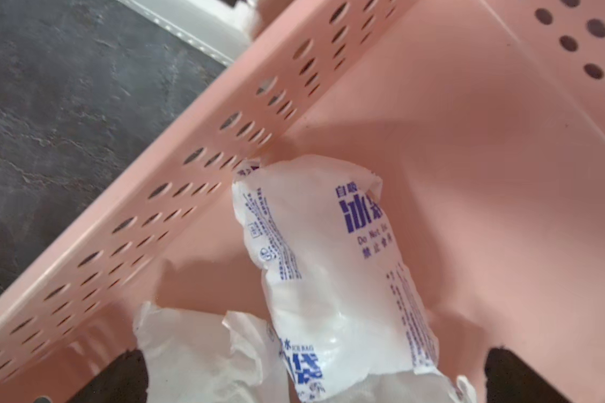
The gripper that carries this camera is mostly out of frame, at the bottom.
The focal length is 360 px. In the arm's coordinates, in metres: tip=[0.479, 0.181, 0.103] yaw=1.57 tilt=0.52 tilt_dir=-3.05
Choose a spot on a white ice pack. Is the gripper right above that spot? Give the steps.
White ice pack: at (346, 307)
Where the gripper would land: (329, 324)
Gap right in the picture ≈ 0.007 m
Gap up in the picture ≈ 0.006 m
Picture right, in the arm's axes = (cos(yaw), sin(yaw)) = (cos(1.57), sin(1.57)) = (0.001, 1.000)
Picture up, in the arm's axes = (-sin(yaw), cos(yaw)) = (-1.000, 0.001)
Move = gap right × picture right + gap up × picture up = 0.007 × (0.001, 1.000) + 0.006 × (-1.000, 0.001) = (-0.006, 0.007) m
Target = tip + move = (0.479, 0.181) + (-0.006, 0.007) = (0.473, 0.188) m
Length of the move = √((-0.006)² + 0.007²) = 0.009 m
Lined up (within 0.02 m)? 0.009 < 0.02, so yes
